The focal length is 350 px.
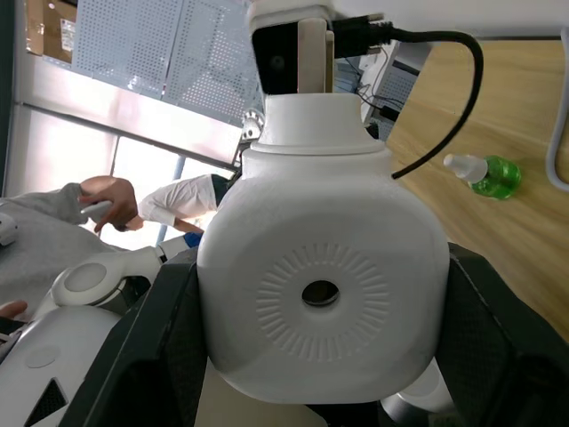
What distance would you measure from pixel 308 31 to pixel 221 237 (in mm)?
54

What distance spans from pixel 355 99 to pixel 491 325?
2.09 inches

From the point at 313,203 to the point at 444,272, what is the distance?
35 millimetres

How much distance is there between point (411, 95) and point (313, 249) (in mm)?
676

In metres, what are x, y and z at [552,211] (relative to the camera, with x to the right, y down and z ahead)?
(0.281, -0.005, 0.355)

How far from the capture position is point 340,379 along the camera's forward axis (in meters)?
0.082

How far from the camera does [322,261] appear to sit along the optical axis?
7.6 cm

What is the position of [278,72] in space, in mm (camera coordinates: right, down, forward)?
(-3, -81, 195)

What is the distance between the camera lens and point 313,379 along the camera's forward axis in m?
0.083

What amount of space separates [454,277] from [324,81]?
0.056 meters

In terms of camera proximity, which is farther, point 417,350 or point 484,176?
point 484,176

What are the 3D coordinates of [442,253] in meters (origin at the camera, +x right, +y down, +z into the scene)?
(0.035, 0.009, 0.077)

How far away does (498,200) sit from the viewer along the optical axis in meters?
0.416

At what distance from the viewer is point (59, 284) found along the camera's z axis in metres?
0.318

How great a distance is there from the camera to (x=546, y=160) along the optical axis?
1.171ft

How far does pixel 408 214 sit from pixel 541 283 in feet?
1.203

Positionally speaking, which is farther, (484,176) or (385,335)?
(484,176)

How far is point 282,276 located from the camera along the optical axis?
0.076 metres

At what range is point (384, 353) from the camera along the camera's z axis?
8.0 centimetres

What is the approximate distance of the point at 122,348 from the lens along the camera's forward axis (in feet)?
0.198

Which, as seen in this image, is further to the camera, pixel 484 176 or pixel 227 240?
pixel 484 176
